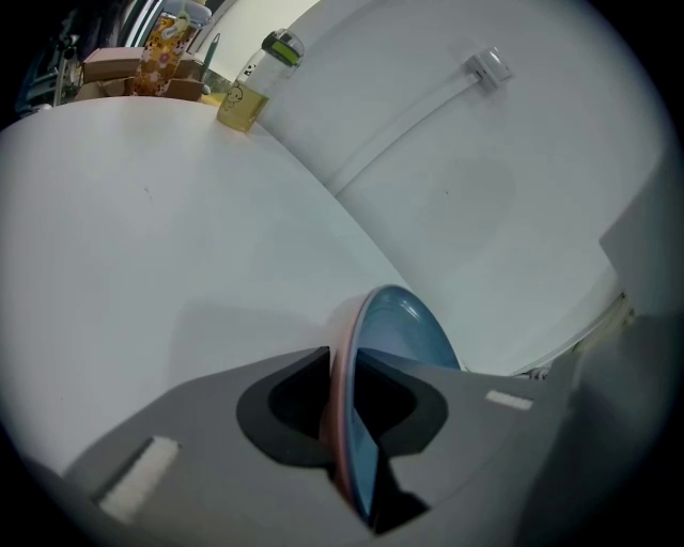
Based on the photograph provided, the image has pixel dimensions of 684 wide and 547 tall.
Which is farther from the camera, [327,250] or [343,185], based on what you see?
[343,185]

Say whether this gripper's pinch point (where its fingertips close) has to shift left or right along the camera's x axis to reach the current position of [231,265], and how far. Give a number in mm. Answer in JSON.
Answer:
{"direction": "left", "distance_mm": 81}

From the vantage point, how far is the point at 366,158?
0.320 meters

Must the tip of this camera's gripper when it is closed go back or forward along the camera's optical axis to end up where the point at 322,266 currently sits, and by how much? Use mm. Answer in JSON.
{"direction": "forward", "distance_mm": 66}

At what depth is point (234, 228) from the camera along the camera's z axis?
11.5cm

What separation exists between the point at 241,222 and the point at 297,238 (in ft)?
0.200

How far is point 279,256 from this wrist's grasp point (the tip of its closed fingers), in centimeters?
9.1

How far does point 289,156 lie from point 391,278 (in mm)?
332

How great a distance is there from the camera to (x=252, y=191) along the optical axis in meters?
0.152

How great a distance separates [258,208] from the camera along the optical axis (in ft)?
0.479

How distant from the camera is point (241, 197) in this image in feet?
0.444

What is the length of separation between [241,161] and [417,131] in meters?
0.353

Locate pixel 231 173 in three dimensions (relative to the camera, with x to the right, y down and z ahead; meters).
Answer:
(-0.114, -0.103, 0.140)

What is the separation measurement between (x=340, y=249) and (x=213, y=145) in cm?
21.6

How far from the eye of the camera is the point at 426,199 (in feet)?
1.125

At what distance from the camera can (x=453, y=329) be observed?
1.752 feet

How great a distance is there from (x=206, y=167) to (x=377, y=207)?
35.1 cm

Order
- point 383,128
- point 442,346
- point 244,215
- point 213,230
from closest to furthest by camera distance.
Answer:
point 213,230, point 244,215, point 442,346, point 383,128

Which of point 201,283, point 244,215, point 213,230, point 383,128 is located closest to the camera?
point 201,283

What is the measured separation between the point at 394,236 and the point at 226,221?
0.387 metres

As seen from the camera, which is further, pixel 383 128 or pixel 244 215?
pixel 383 128

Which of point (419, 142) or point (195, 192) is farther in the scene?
point (419, 142)

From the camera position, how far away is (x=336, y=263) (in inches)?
7.88

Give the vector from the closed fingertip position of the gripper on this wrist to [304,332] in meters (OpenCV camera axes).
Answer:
(-0.033, -0.006, 0.005)

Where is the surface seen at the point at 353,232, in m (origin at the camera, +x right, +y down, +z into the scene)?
(0.029, -0.071, 0.301)

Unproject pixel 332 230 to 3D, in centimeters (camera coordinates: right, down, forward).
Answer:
(-0.8, -6.0, 24.2)

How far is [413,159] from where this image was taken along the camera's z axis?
0.992ft
